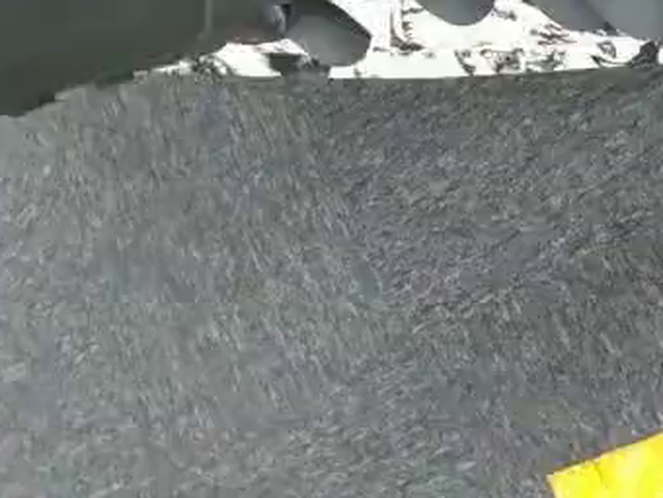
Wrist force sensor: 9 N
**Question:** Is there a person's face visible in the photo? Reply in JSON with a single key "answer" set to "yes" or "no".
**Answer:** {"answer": "no"}

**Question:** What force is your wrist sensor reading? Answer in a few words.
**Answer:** 9 newtons

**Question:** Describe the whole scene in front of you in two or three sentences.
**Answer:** A grey, streaky-textured surface that looks like carpet fills most of the view. Along the top edge there is a dark grey shape on the left and a white piece with dark marks and rounded cutouts to its right. A bit of something bright yellow shows at the lower right.

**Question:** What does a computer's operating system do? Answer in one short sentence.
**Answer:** It manages the computer's hardware and lets programs run on it.

**Question:** From the camera's point of view, which is nearer: the spot at pixel (147,211) or the carpet at (412,317)?
**Answer:** The carpet at (412,317) is in front.

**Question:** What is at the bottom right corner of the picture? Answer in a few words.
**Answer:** Part of a flat yellow object

**Question:** Camera-to-spot at pixel (587,268) range?
**Answer:** The spot at pixel (587,268) sits about 50.1 centimeters away.

**Question:** Please tell me the depth of the spot at pixel (392,313) as seen from the camera.
**Answer:** It's 58.1 centimeters away.

